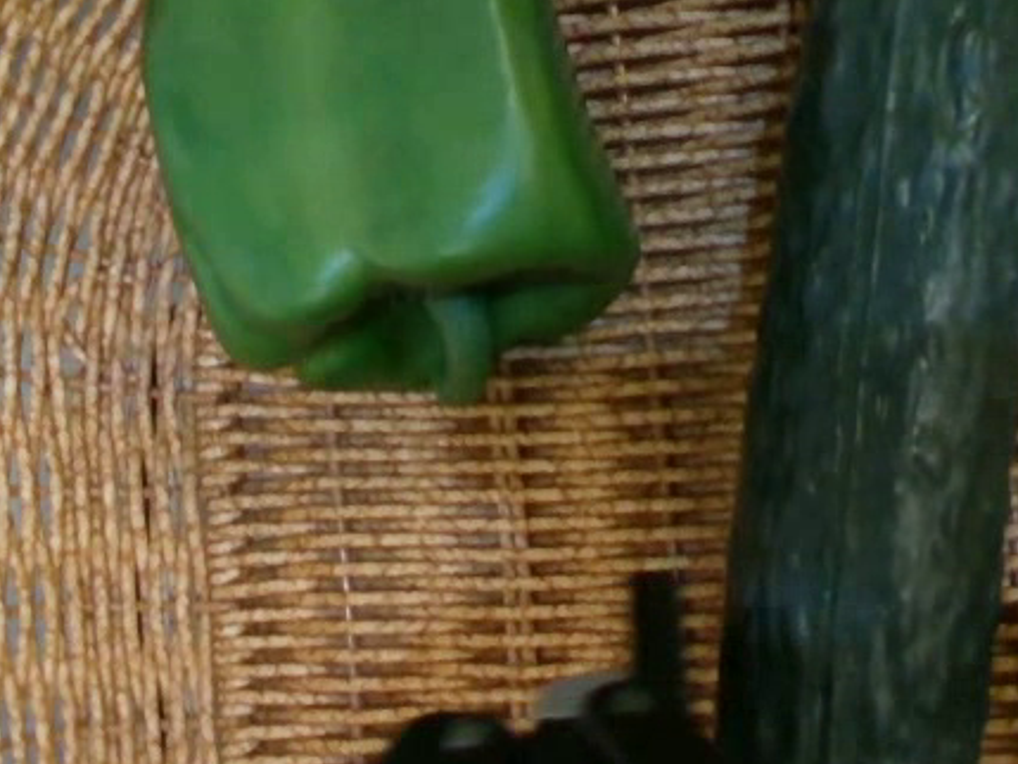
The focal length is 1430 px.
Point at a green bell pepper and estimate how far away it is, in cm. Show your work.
Position in the image: (366, 112)
Endpoints: (166, 187), (566, 52)
Size in the image = √((566 - 166)² + (187 - 52)²) = 422 px
Real size ≈ 6.1 cm
Distance = focal length × real size / size in the image = 1430 × 6.1 / 422 = 20.7 cm
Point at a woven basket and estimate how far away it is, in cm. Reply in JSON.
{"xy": [70, 537], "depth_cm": 26.1}
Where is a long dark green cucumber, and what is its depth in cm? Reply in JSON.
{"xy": [900, 302], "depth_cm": 19.7}
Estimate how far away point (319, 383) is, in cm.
23.6
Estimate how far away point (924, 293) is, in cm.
19.6
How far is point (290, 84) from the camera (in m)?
0.204
